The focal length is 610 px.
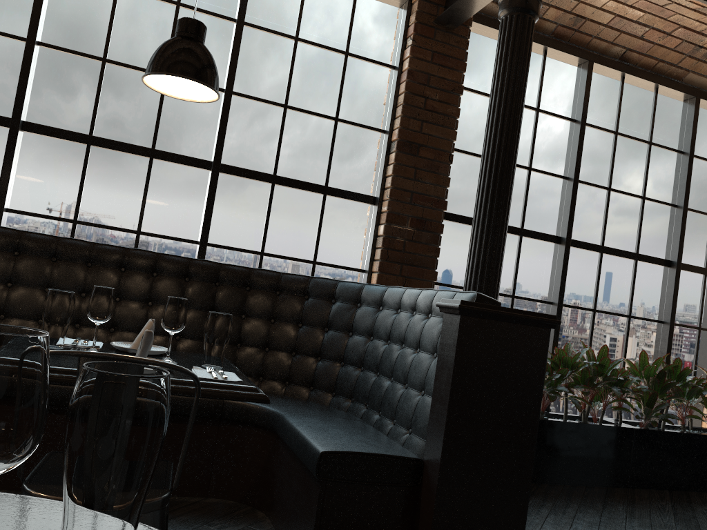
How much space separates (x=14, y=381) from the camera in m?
0.54

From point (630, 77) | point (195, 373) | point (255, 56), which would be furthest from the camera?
point (630, 77)

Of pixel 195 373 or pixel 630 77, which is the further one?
pixel 630 77

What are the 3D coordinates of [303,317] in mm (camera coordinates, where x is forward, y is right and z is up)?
(3646, -298, -315)

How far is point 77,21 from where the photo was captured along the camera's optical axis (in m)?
3.95

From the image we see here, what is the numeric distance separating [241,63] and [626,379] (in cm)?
368

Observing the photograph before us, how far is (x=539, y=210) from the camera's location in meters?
5.12

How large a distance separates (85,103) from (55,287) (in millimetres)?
1324

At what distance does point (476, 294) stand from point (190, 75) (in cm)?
143

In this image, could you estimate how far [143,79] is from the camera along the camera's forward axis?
7.45ft

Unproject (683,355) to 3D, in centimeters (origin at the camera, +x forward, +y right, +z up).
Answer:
(564, 304, -83)

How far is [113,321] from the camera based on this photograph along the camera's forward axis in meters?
3.41

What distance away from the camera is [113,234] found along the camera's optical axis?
4.00 metres

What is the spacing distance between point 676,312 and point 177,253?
175 inches

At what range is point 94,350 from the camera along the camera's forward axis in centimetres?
222

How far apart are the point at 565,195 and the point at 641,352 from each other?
144cm

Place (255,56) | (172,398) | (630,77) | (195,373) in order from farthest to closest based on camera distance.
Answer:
(630,77), (255,56), (172,398), (195,373)

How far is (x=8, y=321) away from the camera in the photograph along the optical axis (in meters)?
3.22

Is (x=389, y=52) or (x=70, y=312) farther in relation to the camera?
(x=389, y=52)

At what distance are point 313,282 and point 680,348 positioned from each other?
12.6 feet

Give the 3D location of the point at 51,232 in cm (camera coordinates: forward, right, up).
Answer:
(388, -191, 20)

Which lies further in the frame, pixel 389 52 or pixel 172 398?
pixel 389 52

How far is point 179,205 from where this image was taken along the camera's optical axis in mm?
4145
